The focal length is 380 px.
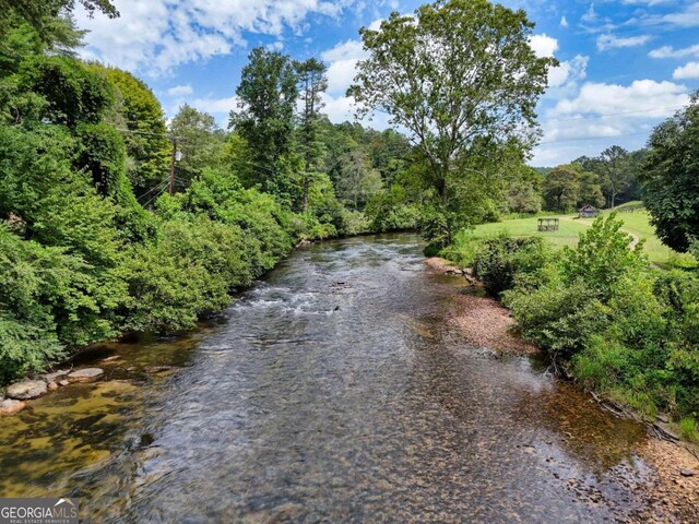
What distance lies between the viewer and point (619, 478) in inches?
225

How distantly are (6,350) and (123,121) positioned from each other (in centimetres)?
3291

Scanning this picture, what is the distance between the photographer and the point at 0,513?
16.0ft

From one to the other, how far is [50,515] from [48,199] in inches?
278

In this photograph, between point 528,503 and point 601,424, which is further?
point 601,424

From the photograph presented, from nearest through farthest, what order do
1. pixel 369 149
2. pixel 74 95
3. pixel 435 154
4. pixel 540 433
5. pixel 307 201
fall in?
pixel 540 433, pixel 74 95, pixel 435 154, pixel 307 201, pixel 369 149

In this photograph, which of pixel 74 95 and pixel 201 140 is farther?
pixel 201 140

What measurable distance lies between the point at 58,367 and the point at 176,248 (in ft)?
17.8

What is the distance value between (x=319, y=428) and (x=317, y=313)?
286 inches

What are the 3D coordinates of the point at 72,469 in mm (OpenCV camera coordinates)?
(-4146, 3116, 5719)

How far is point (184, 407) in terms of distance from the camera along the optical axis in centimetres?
766

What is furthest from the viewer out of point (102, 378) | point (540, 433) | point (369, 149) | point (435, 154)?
point (369, 149)

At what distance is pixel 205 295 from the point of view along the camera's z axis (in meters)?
13.3

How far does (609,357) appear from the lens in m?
8.29

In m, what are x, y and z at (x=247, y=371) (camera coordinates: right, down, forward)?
(-2.51, 2.70, 9.38)

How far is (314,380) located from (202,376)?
2.68 metres

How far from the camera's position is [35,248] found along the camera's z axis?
821 cm

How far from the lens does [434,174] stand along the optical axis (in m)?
27.8

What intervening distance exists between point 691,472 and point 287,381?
7304 millimetres

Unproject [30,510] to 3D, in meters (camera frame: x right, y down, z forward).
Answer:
(-4.18, 3.25, 5.00)

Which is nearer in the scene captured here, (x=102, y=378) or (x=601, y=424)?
(x=601, y=424)

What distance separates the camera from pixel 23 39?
40.9 ft

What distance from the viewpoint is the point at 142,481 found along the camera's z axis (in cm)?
559
